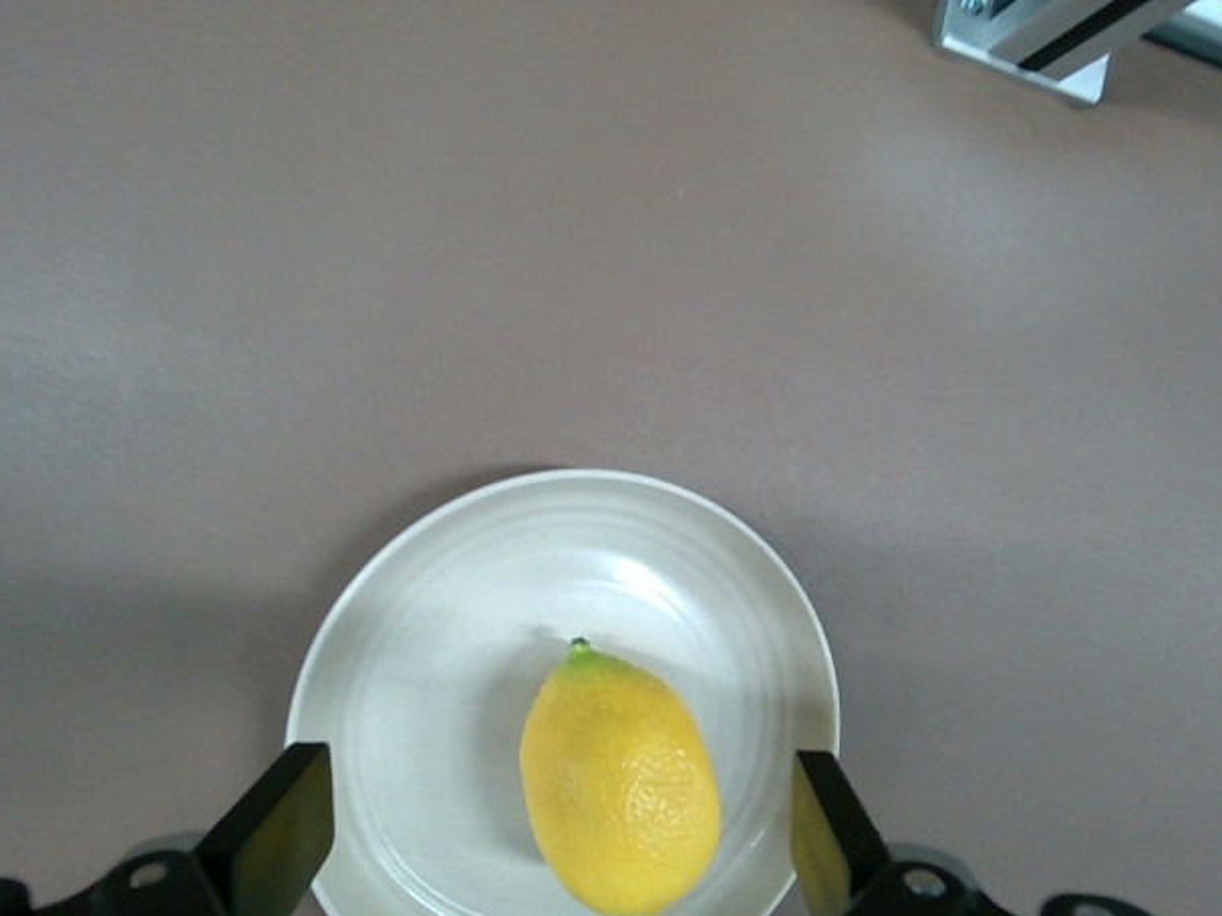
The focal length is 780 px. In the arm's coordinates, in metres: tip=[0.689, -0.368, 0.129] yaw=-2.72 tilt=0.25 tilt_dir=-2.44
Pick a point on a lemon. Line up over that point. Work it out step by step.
Lemon: at (617, 770)
Where the gripper would land: (504, 658)
Error right in the image ≈ 0.029 m
Error up in the image ≈ -0.025 m
Image right, in the arm's axes = (cos(yaw), sin(yaw)) = (cos(-2.72), sin(-2.72)) = (-0.912, -0.409)
Image up, in the arm's axes = (-sin(yaw), cos(yaw)) = (0.409, -0.912)
Move = error right * image right + error up * image up = 0.029 * (-0.912, -0.409) + (-0.025) * (0.409, -0.912) = (-0.037, 0.011) m
Goal = tip + move = (0.689, -0.368) + (-0.037, 0.011) = (0.652, -0.357) m
Length of the move = sqrt((-0.037)^2 + 0.011^2) = 0.039 m
Lined up before the move (within 0.02 m)? 0.039 >= 0.02, so no
